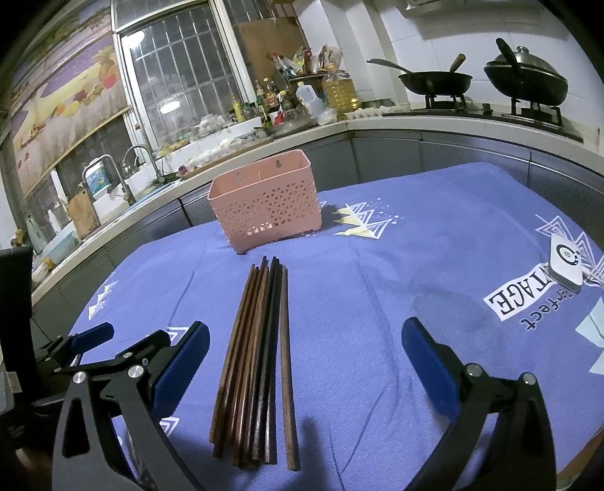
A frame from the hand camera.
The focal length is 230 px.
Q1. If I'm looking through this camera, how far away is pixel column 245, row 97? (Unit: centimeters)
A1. 115.3cm.

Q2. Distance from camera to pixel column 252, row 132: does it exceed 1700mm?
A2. No.

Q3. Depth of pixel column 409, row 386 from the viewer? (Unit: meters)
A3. 0.146m.

